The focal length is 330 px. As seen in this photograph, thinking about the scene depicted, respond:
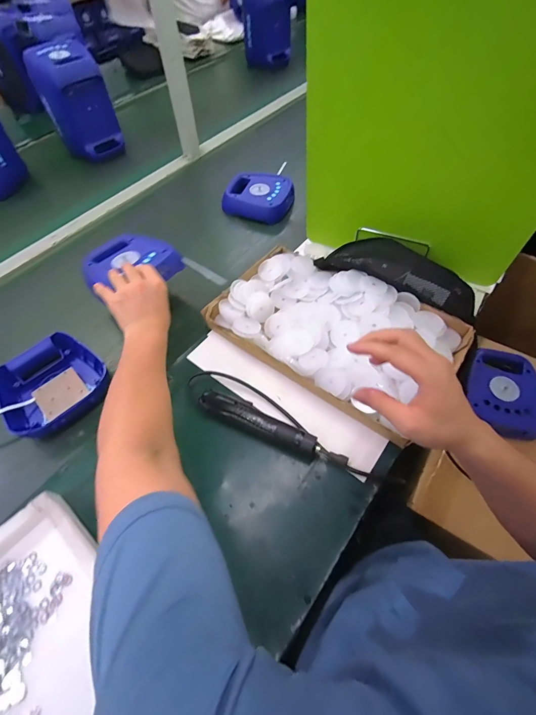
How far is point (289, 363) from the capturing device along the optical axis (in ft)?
1.738

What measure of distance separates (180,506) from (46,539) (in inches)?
11.99

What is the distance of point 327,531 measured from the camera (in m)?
0.446

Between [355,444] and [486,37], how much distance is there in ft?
1.847

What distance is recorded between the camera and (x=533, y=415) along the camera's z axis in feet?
1.981

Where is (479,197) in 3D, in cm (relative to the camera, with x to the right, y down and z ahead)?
(42.1, -31.9, 65.3)

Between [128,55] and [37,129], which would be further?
[128,55]

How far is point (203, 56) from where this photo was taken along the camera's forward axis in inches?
55.40

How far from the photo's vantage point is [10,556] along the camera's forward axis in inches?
16.86

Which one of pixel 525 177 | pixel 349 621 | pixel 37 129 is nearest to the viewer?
pixel 349 621

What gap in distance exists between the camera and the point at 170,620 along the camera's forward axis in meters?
0.198

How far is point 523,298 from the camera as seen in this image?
3.560 feet

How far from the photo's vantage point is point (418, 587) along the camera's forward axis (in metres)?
0.349

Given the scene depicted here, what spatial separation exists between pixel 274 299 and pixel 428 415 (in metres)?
0.411

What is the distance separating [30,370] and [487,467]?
0.713m

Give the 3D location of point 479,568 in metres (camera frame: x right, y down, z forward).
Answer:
(0.214, 0.213, 0.331)

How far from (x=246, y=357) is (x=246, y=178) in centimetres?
52.6

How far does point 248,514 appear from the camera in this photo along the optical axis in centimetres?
46.2

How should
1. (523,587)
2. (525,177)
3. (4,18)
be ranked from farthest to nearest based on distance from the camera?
(4,18) → (525,177) → (523,587)

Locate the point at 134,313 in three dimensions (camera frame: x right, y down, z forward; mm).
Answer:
(-201, -66, 492)

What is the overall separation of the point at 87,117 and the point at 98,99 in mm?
56

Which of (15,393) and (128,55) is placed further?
(128,55)

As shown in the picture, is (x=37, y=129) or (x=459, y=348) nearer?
(x=459, y=348)
